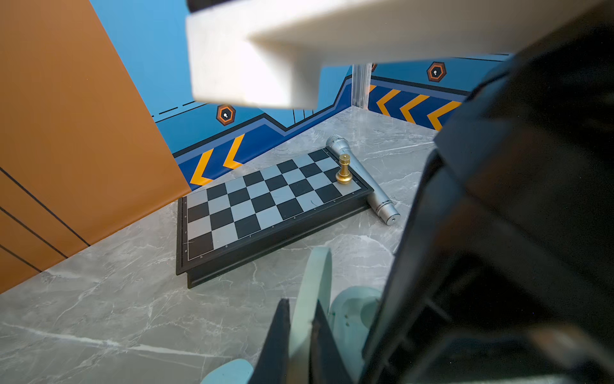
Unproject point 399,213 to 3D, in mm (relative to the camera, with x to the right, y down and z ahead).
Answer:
(158, 38, 338)

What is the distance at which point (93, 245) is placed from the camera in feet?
1.288

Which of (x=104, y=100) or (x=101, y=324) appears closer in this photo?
(x=101, y=324)

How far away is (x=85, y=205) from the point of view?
15.22 inches

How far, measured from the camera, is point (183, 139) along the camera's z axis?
1.470 feet

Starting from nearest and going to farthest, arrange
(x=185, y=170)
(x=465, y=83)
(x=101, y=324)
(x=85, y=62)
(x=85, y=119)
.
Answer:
(x=101, y=324), (x=85, y=62), (x=85, y=119), (x=185, y=170), (x=465, y=83)

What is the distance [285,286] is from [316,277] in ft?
0.743

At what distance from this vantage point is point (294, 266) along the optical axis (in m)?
0.319

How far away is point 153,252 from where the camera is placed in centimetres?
36.5

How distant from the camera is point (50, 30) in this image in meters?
0.284

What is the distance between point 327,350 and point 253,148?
538mm

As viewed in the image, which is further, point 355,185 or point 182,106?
point 182,106

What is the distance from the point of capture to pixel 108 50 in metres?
0.326

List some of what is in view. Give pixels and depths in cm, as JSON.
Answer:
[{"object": "silver microphone", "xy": [375, 192], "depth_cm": 36.5}]

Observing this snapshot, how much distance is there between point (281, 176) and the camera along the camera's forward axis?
41.5 cm

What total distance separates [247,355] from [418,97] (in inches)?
26.77

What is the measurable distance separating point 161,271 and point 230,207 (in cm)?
13.8

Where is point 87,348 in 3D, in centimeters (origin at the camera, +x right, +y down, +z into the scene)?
(-26.5, 18.8, 26.9)
